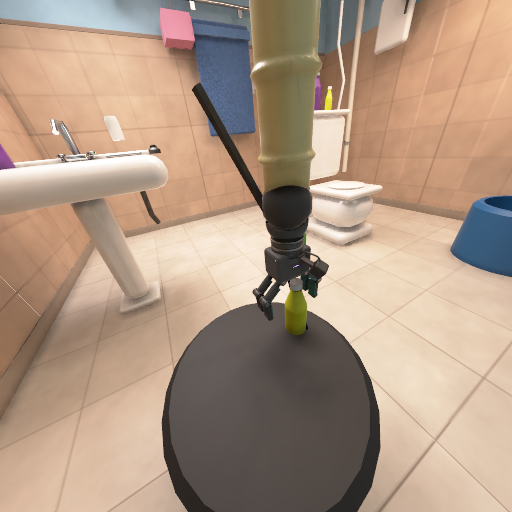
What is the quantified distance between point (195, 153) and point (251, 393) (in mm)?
2317

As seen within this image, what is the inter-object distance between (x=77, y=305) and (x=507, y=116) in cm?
318.2

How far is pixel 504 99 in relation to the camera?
130.1cm

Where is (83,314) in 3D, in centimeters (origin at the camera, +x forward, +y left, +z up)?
(109.9, 102.0, -34.6)

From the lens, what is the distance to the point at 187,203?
2.258 metres

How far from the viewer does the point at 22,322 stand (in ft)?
2.915

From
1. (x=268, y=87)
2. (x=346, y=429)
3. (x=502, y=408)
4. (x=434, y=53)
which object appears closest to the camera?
(x=268, y=87)

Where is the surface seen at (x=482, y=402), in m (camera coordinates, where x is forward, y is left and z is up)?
(0.585, -0.713, -0.461)

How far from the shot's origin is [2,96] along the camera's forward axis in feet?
4.388

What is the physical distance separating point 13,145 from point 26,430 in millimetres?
1727

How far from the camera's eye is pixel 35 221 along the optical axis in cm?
121.9

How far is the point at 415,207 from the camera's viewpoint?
1950 mm

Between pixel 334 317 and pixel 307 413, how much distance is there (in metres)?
0.632

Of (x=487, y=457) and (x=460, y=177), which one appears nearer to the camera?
(x=487, y=457)

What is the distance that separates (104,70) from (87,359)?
85.43 inches

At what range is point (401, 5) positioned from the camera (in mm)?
1503

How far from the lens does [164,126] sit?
1.859m

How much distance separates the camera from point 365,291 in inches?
41.00

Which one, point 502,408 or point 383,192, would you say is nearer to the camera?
point 502,408

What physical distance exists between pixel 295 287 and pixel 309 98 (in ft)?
1.080

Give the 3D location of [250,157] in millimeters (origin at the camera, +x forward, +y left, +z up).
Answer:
(2383, 71, 1263)

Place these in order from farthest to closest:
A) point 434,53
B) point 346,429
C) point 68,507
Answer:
point 434,53
point 68,507
point 346,429

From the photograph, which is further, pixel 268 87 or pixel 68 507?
pixel 68 507
